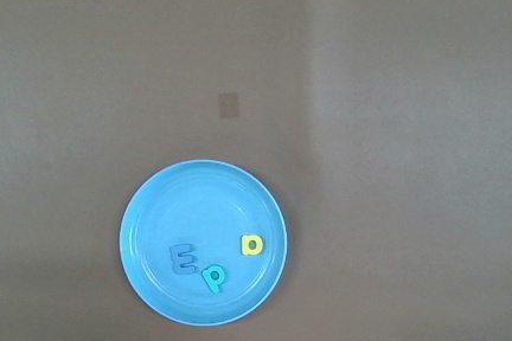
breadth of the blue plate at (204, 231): 19.7 cm
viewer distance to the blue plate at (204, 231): 55.7 cm
